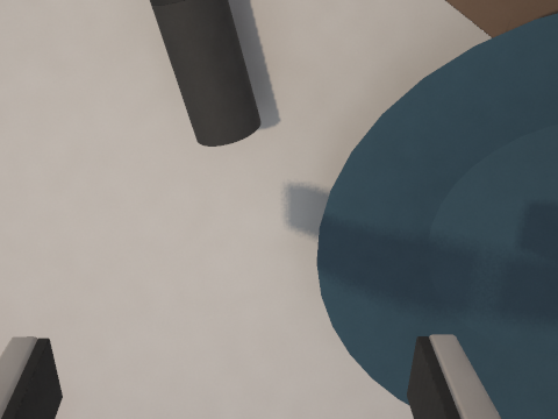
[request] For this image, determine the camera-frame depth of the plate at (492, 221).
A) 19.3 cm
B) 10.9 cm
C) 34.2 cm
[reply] A)
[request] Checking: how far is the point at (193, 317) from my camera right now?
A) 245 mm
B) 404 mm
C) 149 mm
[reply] A)
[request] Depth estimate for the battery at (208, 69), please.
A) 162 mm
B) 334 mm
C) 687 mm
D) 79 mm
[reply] A)
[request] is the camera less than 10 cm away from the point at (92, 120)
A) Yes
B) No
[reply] B)
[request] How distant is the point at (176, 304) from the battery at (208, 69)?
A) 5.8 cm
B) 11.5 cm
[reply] B)
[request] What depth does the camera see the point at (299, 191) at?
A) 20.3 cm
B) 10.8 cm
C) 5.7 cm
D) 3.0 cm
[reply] A)
